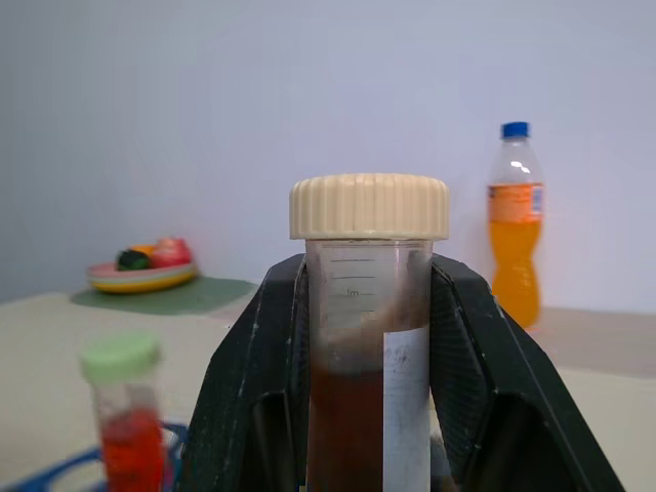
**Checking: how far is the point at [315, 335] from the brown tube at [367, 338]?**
About 12 mm.

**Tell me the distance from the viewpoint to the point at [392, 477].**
Maybe 82 mm.

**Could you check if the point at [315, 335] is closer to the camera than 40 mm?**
No

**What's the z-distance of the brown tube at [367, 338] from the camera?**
Maybe 81 mm.

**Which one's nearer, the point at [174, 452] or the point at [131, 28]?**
The point at [174, 452], I think.

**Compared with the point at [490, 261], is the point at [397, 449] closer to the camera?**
Yes

